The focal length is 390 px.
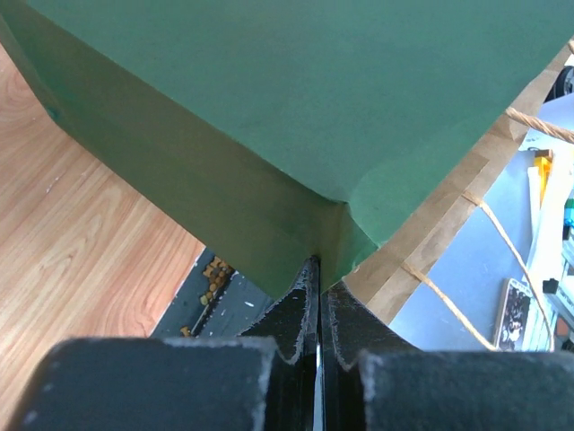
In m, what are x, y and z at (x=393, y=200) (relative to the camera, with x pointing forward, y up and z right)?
(0.104, 0.004, 0.029)

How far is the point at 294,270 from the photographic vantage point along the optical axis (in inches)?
6.22

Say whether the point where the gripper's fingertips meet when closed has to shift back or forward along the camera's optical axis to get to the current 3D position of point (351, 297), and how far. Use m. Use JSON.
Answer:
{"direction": "back", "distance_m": 0.048}

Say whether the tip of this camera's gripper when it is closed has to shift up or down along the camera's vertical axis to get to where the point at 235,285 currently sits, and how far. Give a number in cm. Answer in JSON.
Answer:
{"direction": "down", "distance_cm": 4.4}

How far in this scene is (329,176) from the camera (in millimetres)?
108

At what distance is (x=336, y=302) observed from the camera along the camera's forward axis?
96mm

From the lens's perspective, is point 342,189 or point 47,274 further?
point 47,274

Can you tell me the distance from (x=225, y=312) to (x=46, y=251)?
5.62 inches

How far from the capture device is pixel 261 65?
0.414ft

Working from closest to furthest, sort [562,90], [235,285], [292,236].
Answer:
[292,236] → [235,285] → [562,90]

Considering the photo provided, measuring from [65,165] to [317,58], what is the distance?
0.782 ft

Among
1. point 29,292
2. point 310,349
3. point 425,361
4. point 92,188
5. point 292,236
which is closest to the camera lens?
point 425,361

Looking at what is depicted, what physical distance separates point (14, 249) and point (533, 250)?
68.9 cm

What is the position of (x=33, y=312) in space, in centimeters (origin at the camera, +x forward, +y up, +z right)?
(27.8, -6.6, -17.2)

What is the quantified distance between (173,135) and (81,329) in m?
0.212

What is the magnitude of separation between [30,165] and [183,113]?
0.210 m

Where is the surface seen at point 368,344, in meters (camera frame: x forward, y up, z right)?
(0.071, -0.024, 0.015)

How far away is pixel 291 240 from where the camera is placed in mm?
140

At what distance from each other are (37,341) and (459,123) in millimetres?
299

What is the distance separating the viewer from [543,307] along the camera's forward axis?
1.978 ft

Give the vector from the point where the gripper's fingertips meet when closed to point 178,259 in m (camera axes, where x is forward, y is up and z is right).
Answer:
(0.181, -0.018, -0.101)

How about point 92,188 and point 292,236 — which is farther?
point 92,188

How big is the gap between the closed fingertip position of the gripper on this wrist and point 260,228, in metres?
0.027

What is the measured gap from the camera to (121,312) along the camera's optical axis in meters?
0.306

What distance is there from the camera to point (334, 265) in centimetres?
11.8

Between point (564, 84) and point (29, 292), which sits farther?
point (564, 84)

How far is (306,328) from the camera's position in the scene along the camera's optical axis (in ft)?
0.271
